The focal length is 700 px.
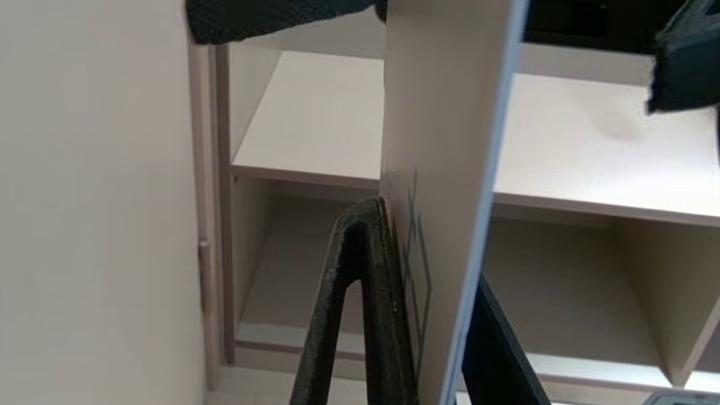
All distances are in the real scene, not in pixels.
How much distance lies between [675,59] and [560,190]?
0.945 meters

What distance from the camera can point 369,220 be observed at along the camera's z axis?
0.442 ft

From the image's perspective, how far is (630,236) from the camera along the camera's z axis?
139.8 centimetres

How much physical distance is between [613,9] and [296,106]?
3.308 ft

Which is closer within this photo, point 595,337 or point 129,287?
point 129,287

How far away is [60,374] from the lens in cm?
51.9

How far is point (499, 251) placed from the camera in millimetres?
1420

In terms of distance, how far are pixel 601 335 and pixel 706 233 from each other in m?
0.250

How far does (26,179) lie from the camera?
17.86 inches

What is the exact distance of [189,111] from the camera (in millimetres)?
873

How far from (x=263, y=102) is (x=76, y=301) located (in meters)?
0.685

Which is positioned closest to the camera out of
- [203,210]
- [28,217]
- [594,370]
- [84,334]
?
[28,217]

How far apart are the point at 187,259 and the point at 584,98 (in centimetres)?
78.6

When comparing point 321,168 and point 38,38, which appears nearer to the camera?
point 38,38

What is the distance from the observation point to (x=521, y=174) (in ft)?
3.424

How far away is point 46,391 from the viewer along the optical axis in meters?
0.494

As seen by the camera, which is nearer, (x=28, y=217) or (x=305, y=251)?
(x=28, y=217)

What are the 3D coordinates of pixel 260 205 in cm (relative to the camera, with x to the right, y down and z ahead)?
(-18.3, 0.7, 127.2)

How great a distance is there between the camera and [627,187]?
3.461 ft

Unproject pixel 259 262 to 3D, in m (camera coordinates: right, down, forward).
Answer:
(-0.193, 0.115, 1.322)

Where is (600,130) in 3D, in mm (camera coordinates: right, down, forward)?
(400, -119, 1198)

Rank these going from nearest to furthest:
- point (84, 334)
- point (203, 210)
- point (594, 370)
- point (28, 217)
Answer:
1. point (28, 217)
2. point (84, 334)
3. point (203, 210)
4. point (594, 370)

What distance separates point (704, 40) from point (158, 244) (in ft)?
2.361
